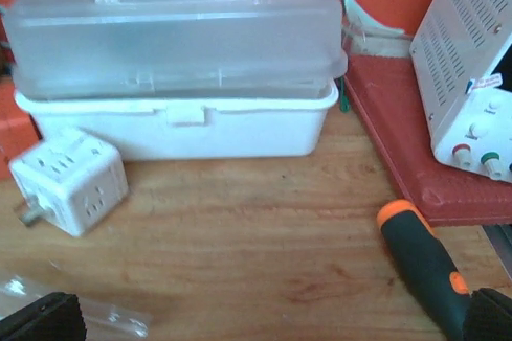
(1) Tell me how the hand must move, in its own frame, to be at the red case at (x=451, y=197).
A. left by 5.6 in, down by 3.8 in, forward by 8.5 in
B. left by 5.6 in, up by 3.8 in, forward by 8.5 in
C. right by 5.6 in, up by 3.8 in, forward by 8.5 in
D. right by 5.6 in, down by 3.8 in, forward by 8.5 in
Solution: D. right by 5.6 in, down by 3.8 in, forward by 8.5 in
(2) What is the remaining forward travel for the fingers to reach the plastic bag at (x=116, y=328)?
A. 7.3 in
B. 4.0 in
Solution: B. 4.0 in
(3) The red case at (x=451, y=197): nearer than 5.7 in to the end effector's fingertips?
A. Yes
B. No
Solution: B. No
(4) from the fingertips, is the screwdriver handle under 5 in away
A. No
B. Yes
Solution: A. No
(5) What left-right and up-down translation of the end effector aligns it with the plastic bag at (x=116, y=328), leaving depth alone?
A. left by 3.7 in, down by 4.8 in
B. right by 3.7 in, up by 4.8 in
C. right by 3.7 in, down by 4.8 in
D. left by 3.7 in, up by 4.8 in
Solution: A. left by 3.7 in, down by 4.8 in
